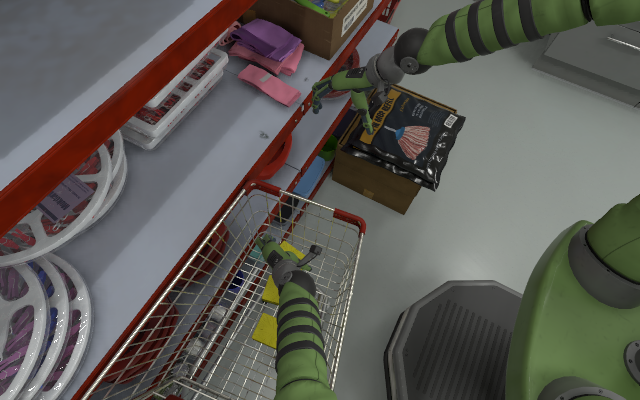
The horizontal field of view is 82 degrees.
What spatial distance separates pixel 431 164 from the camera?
1.42 metres

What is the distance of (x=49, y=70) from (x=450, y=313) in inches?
48.36

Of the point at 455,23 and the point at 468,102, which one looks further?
the point at 468,102

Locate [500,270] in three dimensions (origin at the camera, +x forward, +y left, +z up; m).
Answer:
(1.595, -0.786, -0.307)

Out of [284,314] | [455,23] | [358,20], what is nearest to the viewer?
[455,23]

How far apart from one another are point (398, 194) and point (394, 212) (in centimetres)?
14.1

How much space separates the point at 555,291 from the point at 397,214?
977 millimetres

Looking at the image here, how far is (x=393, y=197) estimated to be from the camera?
1.62 meters

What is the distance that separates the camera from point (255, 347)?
1.25 metres

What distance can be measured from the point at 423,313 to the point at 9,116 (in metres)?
1.17

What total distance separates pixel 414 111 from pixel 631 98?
1497mm

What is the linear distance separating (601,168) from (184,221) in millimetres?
2082

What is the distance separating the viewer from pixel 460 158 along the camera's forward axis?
1.88 meters

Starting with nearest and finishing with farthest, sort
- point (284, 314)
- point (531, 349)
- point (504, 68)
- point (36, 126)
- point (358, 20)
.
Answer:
point (36, 126) → point (284, 314) → point (531, 349) → point (358, 20) → point (504, 68)

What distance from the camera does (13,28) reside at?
22.74 inches

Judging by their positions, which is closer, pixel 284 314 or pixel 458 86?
pixel 284 314

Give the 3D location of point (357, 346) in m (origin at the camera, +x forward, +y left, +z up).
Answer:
(1.410, -0.144, -0.564)

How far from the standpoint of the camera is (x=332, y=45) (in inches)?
40.62

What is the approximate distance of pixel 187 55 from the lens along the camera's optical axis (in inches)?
24.35

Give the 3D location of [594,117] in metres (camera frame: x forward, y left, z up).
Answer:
(2.073, -1.553, 0.467)

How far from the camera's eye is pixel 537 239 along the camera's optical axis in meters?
1.68

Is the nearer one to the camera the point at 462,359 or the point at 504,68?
the point at 462,359

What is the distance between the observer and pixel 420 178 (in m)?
1.43
